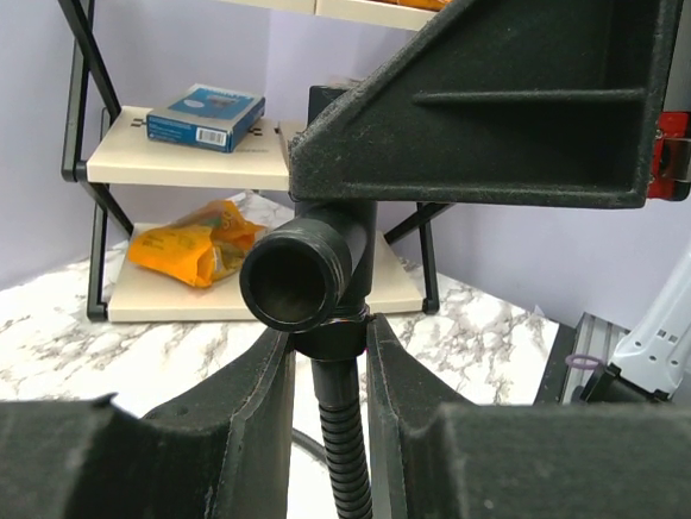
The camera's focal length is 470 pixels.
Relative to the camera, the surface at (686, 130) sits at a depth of 104 mm.
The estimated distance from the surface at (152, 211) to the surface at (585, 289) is 761 mm.
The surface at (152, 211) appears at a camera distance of 786 mm.
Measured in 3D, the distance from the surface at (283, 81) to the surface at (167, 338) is 579 mm.
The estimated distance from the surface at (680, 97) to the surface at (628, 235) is 752 mm.
